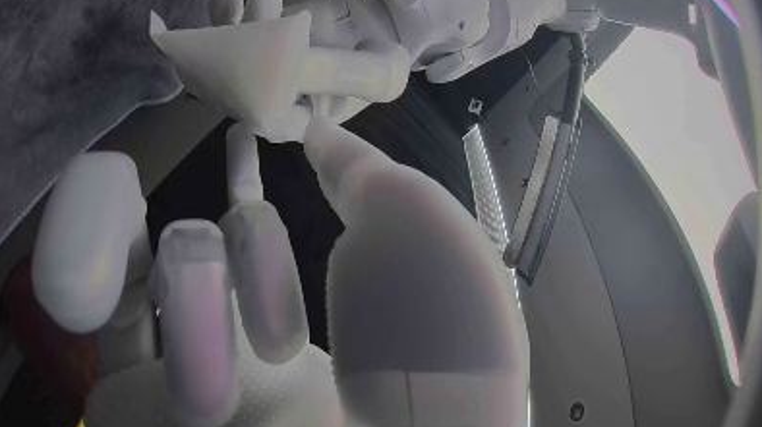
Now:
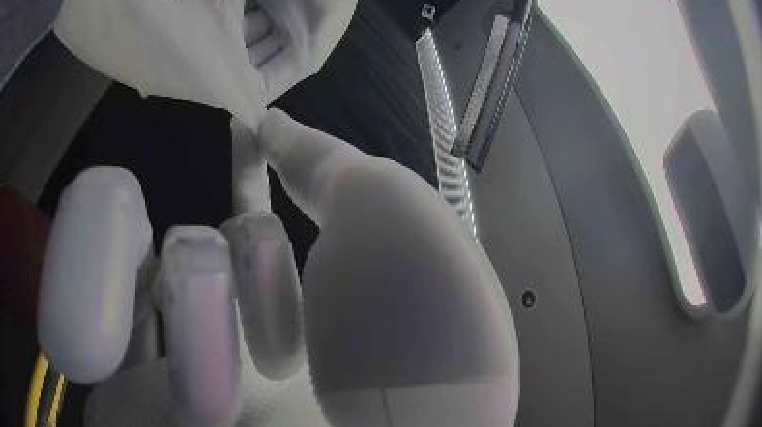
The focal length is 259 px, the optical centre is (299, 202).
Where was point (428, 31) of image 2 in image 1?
[476, 127]
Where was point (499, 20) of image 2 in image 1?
[550, 121]
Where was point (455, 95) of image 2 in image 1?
[504, 196]
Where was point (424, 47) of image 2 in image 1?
[472, 143]
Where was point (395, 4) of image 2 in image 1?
[444, 102]
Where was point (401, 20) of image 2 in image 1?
[449, 115]
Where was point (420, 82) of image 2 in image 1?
[469, 180]
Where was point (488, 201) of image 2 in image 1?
[537, 305]
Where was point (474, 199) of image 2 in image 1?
[523, 304]
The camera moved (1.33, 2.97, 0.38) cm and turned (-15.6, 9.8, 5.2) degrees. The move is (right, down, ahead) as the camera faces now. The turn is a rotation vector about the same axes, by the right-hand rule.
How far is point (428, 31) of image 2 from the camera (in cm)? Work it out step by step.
Same point in image 1: (476, 127)
Lens distortion: too large to triangulate
Depth by eye ~ 235.0 cm
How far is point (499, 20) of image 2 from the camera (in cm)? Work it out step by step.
Same point in image 1: (550, 121)
Lens distortion: too large to triangulate
Depth by eye ~ 52.1 cm
